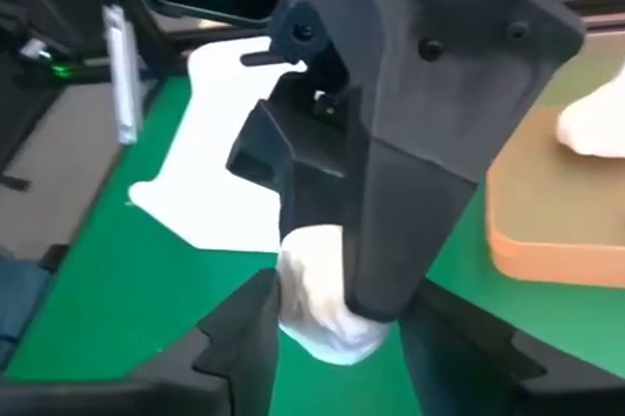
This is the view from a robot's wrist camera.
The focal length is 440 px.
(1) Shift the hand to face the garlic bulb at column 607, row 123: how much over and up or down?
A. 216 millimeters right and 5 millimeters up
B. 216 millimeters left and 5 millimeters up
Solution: A.
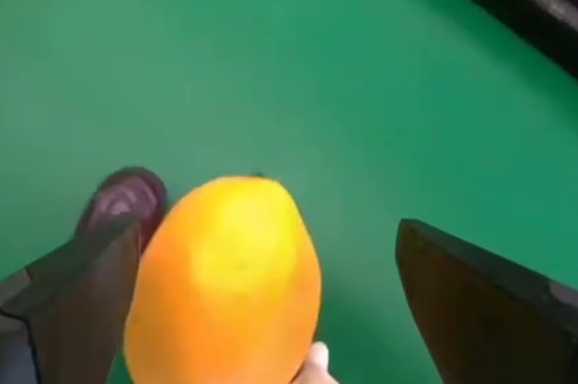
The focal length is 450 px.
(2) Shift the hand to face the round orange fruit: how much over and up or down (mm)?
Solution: 13 millimeters left and 16 millimeters down
